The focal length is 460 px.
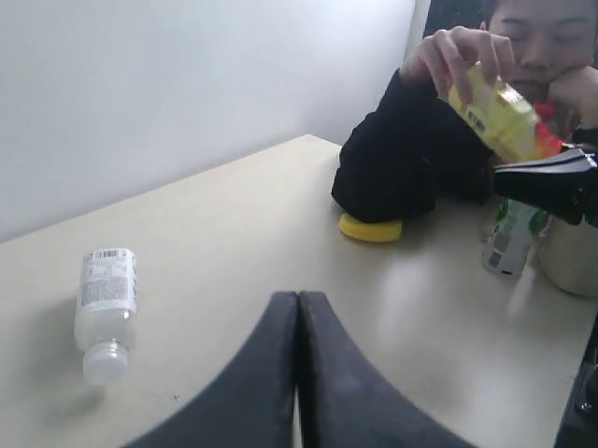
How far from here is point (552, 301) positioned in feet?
2.151

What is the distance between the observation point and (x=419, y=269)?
696 mm

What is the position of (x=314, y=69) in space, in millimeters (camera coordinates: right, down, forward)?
(40, -314, 1080)

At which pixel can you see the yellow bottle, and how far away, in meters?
[500,114], 0.446 meters

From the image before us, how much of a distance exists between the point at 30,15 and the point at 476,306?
69.2 centimetres

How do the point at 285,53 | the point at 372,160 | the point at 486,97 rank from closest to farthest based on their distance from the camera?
the point at 486,97, the point at 372,160, the point at 285,53

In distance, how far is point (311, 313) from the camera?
102 millimetres

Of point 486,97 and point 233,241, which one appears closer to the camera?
point 486,97

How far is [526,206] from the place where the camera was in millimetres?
628

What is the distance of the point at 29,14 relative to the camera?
57.8 cm

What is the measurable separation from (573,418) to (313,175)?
60.5cm

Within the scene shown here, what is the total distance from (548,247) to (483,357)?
0.240 m

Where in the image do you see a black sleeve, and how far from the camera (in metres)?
(392, 159), 0.693 metres

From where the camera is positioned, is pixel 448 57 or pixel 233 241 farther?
pixel 233 241

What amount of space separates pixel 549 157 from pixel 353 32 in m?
0.817

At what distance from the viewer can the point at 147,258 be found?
66.2 cm

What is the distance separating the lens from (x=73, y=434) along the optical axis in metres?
0.423

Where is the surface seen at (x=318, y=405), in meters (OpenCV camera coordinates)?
(0.003, 0.031, 0.070)

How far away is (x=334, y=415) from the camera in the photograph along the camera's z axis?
6.6cm
